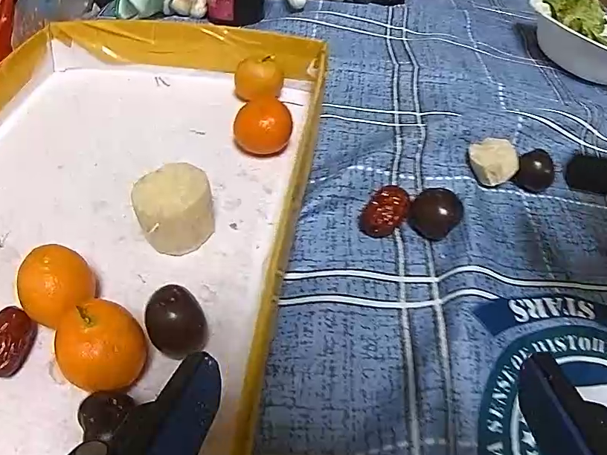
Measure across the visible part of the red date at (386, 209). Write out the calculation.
True span: about 3.0 cm
Endpoints: (370, 236), (400, 188)
Span in pixels = sqrt((400 - 370)^2 + (236 - 188)^2) = 57 px
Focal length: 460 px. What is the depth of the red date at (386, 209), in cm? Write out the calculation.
Distance = focal length * true span / span in pixels = 460 * 3.0 / 57 = 24.2 cm
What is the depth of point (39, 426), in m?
0.133
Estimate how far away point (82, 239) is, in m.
0.197
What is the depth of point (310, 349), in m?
0.184
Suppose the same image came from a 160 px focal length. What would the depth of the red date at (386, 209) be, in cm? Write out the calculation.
Distance = focal length * true span / span in pixels = 160 * 3.0 / 57 = 8.4 cm
